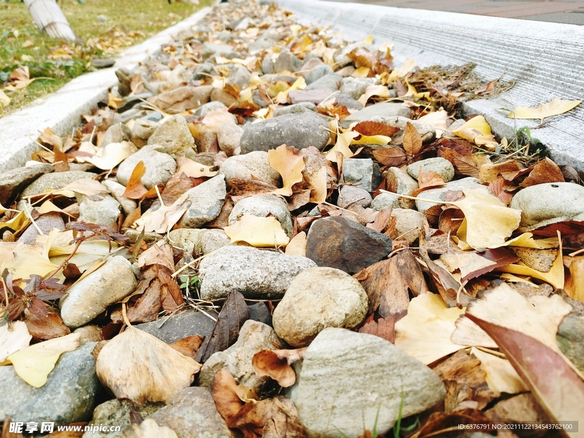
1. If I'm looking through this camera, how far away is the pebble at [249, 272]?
12.7 in.
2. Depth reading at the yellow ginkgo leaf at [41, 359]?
11.6 in.
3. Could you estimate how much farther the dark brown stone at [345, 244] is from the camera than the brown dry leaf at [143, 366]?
1.9 in.
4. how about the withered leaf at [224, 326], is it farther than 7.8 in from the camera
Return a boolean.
True
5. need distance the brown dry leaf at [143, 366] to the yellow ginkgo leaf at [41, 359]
2.5 in.
